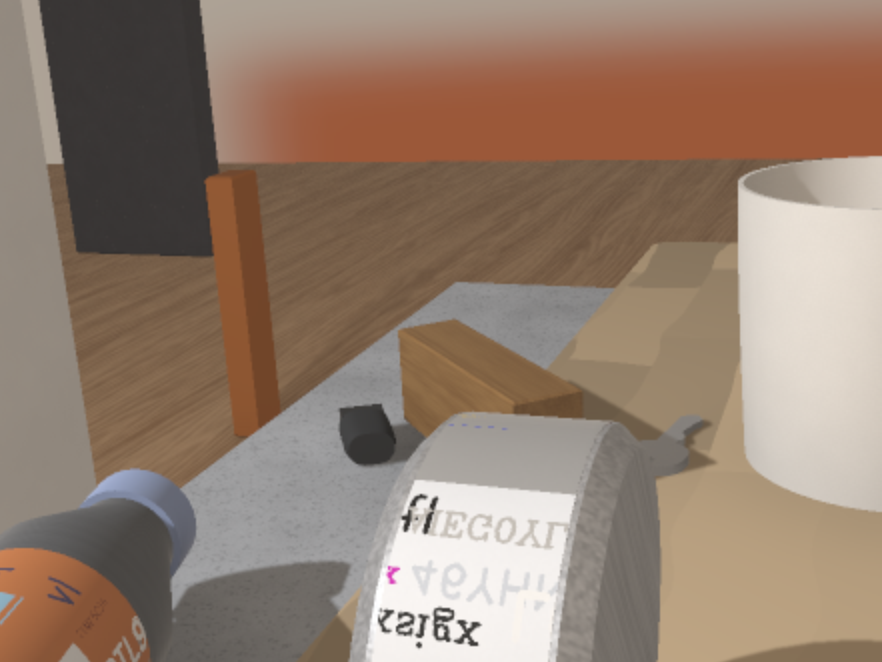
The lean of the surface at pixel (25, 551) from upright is 89 degrees.
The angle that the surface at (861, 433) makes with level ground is 87 degrees.
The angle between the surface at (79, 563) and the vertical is 61 degrees.
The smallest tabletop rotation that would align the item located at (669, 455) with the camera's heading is 33 degrees.
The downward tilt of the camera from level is 17 degrees.
